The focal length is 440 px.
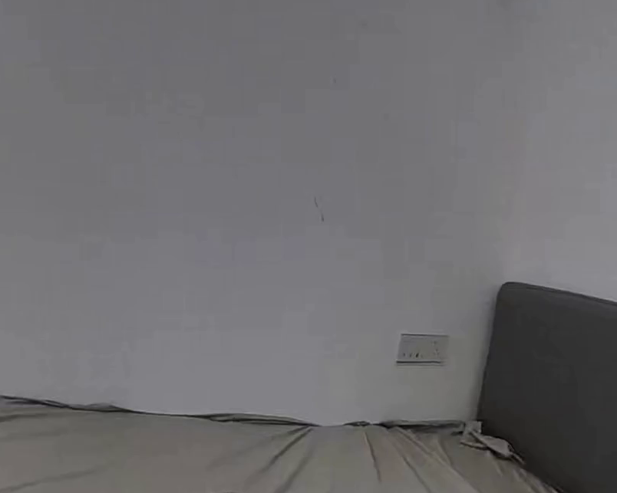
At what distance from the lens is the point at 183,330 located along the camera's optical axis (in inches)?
47.03

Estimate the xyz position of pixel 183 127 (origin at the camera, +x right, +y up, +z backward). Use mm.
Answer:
(-340, 344, -1178)

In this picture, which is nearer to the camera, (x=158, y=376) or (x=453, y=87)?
(x=158, y=376)

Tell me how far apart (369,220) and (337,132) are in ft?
0.908

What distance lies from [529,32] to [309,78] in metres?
0.835

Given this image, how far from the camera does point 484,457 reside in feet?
3.742

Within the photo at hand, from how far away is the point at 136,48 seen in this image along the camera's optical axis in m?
1.138

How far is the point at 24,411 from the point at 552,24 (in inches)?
80.92

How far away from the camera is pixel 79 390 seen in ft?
3.690

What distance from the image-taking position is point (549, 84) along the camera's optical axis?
1.265 metres

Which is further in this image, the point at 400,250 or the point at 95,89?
the point at 400,250

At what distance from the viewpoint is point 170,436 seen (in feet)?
3.451

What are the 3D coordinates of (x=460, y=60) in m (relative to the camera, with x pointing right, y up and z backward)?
(0.527, 0.635, -1.367)

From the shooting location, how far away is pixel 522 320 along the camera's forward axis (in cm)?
124.9

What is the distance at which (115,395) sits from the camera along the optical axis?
115.1 centimetres

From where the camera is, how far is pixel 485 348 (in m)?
1.417

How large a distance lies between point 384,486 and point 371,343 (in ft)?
1.556

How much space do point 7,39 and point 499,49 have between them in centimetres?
161.7

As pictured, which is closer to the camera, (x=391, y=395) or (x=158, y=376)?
(x=158, y=376)

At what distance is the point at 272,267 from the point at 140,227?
390mm

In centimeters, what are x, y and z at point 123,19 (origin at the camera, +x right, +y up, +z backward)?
(-51.5, 70.0, -112.3)
